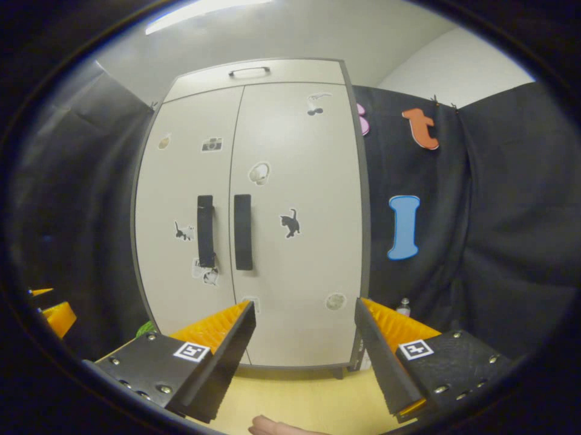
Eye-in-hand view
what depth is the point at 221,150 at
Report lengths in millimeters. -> ~376 mm
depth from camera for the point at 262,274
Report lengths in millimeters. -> ~362 mm
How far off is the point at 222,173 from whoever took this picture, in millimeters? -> ~373 mm
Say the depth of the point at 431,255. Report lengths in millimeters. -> ~695 mm
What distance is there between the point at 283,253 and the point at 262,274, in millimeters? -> ~65 mm
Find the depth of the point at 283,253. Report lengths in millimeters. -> ~361 mm
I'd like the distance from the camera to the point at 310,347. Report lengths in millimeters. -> ~355 mm
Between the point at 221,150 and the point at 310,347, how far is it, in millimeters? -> ~540 mm
